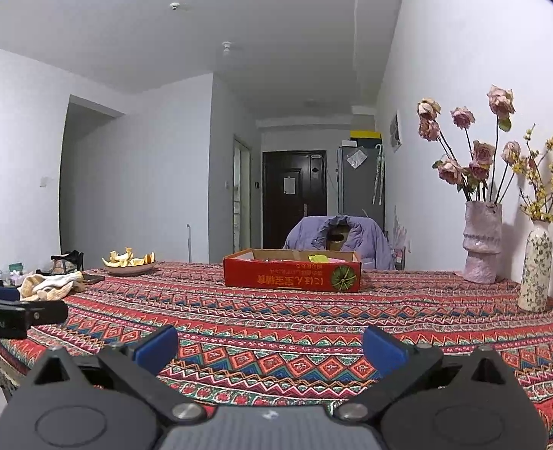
Operator: Looking at this photo, is the spot at pixel (252,171) farther from the camera than the spot at pixel (170,338)? Write 1 for yes and 0 for no.
Robot: 1
Operator: How much greater is the camera distance to the spot at pixel (405,207) than to the spot at pixel (398,284)? [cm] Reply in plain English.
Robot: It's 151.9cm deeper.
Operator: Please compute the straight-line distance between the spot at pixel (484,173) and the spot at pixel (398,284). [cm] Reply in plain English.
Robot: I'd say 39.2cm.
